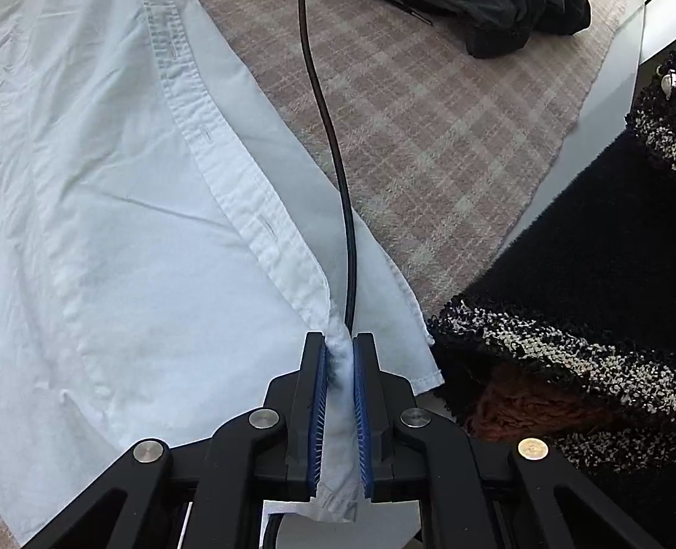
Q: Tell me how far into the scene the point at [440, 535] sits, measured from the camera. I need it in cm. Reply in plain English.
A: Depth: 4.9 cm.
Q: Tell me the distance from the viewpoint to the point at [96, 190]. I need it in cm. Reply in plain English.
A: I'd say 15.7 cm.
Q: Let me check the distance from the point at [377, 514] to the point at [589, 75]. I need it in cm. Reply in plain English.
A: Straight line: 47.7 cm.
